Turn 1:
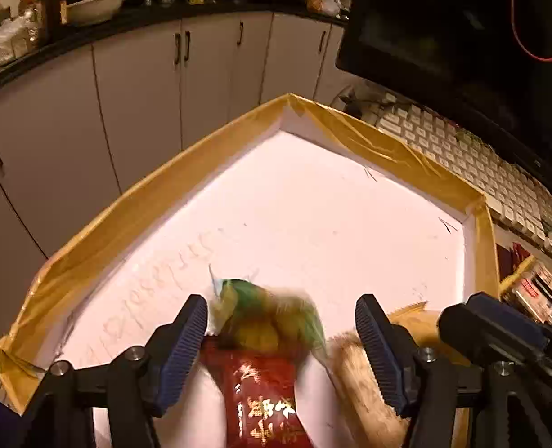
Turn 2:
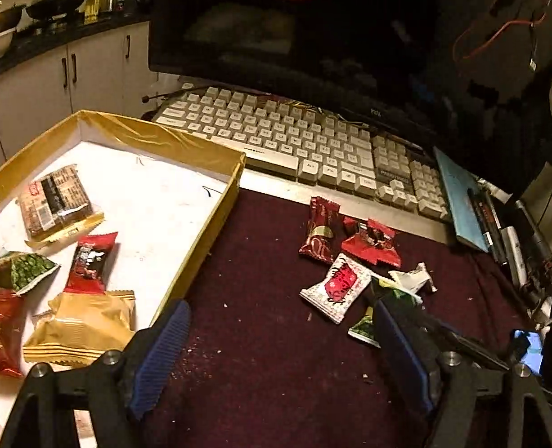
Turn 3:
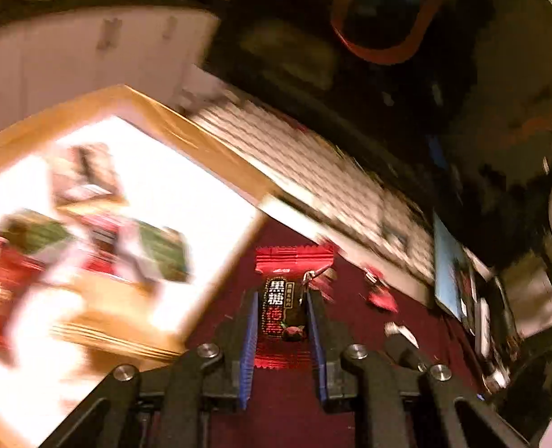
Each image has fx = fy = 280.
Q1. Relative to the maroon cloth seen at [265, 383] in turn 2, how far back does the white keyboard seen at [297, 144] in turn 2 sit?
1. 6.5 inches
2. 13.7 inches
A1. 1. 6.5 inches

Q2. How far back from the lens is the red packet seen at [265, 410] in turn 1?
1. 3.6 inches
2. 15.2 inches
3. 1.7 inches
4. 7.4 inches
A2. 1. 3.6 inches

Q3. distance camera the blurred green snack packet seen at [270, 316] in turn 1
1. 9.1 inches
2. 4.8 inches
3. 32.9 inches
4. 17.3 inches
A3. 2. 4.8 inches

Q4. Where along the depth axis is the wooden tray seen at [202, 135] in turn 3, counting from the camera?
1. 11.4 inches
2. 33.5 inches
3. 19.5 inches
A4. 1. 11.4 inches

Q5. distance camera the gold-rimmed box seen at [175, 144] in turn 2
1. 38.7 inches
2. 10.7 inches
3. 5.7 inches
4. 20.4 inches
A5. 2. 10.7 inches

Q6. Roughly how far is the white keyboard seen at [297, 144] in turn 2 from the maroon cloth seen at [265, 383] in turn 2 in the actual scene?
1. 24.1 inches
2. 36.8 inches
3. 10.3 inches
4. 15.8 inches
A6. 3. 10.3 inches

